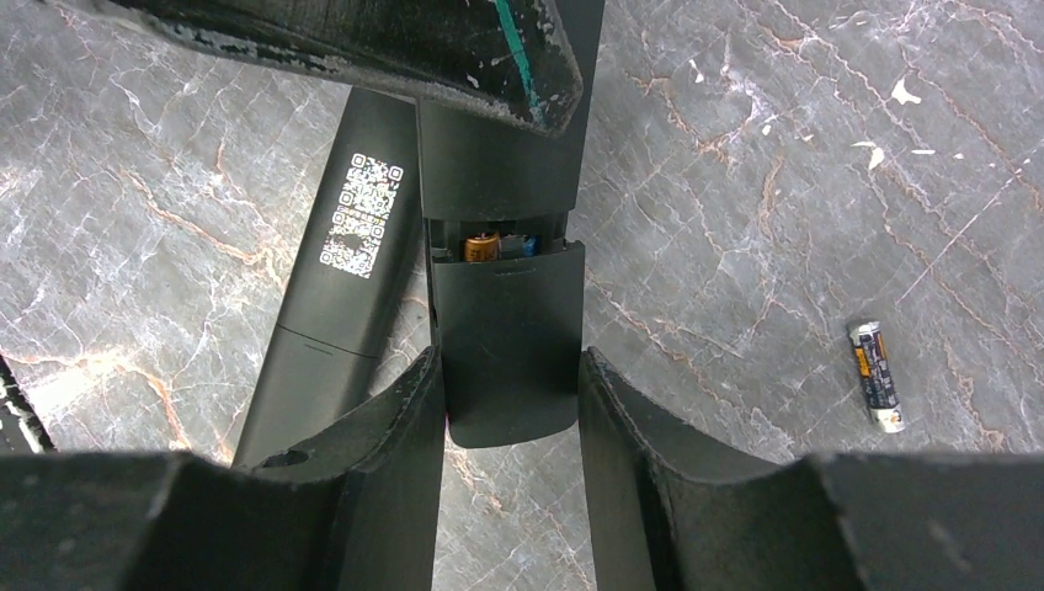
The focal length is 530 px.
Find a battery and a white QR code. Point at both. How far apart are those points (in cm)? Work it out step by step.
Battery: pixel (864, 331), depth ≈ 19.1 cm
White QR code: pixel (367, 191), depth ≈ 18.5 cm
Offset across the image ≈ 18.4 cm
Depth offset = 19.1 - 18.5 = 0.6 cm
Total distance = √(offset across the image² + depth offset²) = √(18.4² + 0.6²) = 18.4 cm
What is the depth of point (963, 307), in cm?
19.9
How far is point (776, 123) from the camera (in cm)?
19.6
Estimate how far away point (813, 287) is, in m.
0.199
